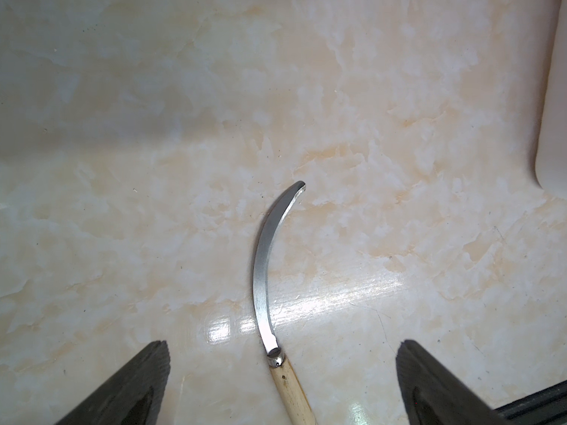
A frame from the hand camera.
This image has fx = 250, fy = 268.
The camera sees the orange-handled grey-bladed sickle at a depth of 24.2 cm.
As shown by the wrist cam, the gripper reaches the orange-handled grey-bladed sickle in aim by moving down.
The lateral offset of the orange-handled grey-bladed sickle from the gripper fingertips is 0.8 cm right.
